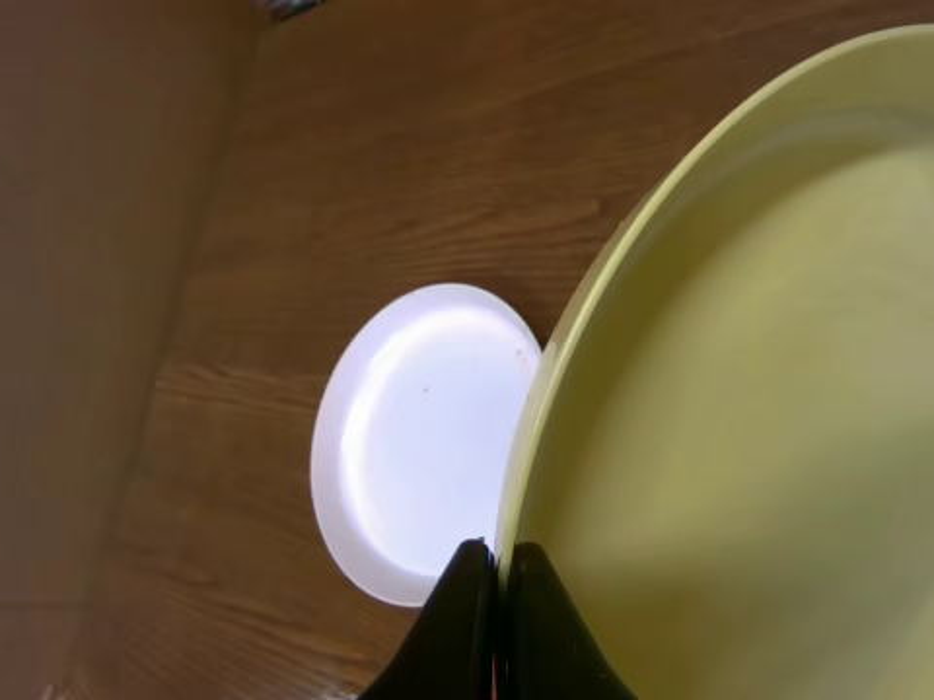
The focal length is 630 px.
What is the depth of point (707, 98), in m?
0.338
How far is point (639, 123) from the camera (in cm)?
36.0
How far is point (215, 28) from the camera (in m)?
0.657
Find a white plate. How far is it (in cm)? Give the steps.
Position in the image: (431, 378)
Edges: (375, 596), (455, 284)
Size in the image = sqrt((455 - 375)^2 + (596 - 284)^2) = 322 px
Physical size ≈ 18.5 cm
Distance from the camera = focal length * physical size / size in the image = 630 * 18.5 / 322 = 36.2 cm
